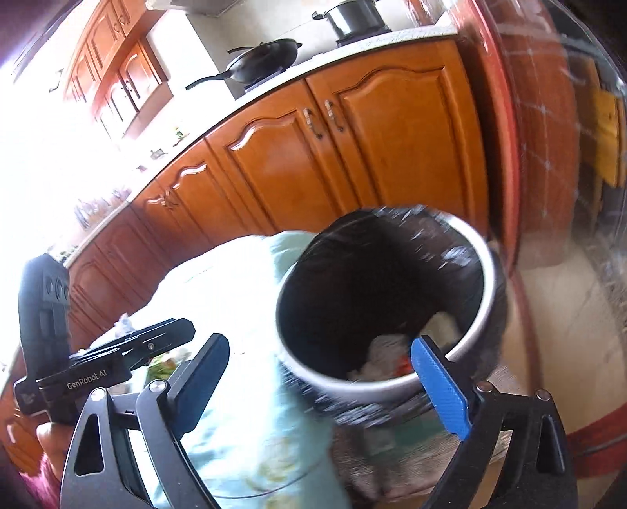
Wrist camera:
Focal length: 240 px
Operator: Straight-line distance, the spot at x=452, y=335 to the spot at x=154, y=206 (cm)?
Robot: 147.0 cm.
Operator: If you stretched a string from the spot at x=318, y=88 straight to the spot at x=395, y=244, how long would it be (cm)?
Robot: 57.7 cm.
Operator: Depth of the spot at x=218, y=217 from the viewer (cm)?
Robot: 105.4 cm.
Operator: What is the direct line distance between the spot at x=413, y=226 and the spot at x=218, y=217 (cm)?
Robot: 101.8 cm.
Operator: Is the separation between the spot at x=452, y=335 and the camera under 20 cm?
Robot: No.
Operator: In this image, which is closer: the spot at x=395, y=244 or the spot at x=318, y=88?
Robot: The spot at x=395, y=244.
